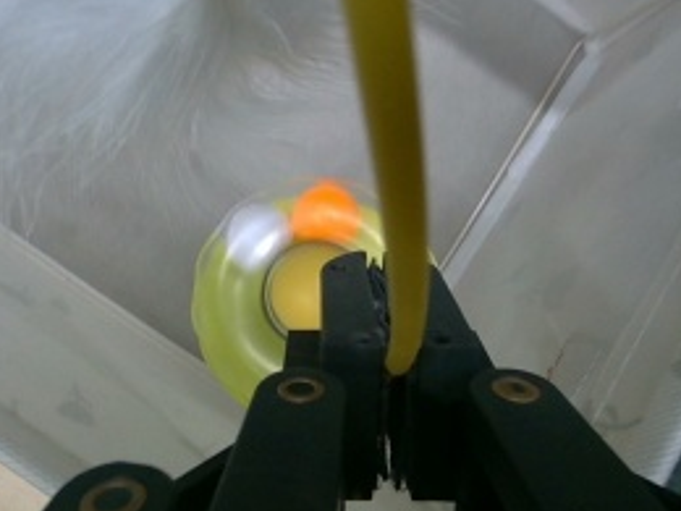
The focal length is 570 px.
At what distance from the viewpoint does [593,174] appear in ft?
0.765

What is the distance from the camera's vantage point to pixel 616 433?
0.132 m

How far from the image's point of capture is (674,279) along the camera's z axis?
146mm

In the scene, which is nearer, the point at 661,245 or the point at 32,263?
the point at 661,245

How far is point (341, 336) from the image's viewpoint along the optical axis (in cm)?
8.5

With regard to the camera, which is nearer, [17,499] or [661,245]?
[661,245]

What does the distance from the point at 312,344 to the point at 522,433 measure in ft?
0.130

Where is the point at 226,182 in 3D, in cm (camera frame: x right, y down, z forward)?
(-6.1, -3.9, 30.1)

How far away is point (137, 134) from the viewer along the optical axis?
0.297 m

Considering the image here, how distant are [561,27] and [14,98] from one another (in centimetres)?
29.8

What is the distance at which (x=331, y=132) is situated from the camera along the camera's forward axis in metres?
0.308

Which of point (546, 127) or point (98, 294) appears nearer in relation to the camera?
point (98, 294)

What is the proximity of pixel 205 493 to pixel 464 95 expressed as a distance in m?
0.287

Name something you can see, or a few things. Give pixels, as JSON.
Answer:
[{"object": "thin yellow stick", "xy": [386, 148]}, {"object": "yellow disc", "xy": [242, 305]}]

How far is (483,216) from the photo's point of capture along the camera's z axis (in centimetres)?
31.4

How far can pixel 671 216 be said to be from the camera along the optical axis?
16.4cm

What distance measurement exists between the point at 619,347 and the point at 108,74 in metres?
0.271

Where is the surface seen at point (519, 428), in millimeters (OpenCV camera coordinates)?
(21, 20, 66)
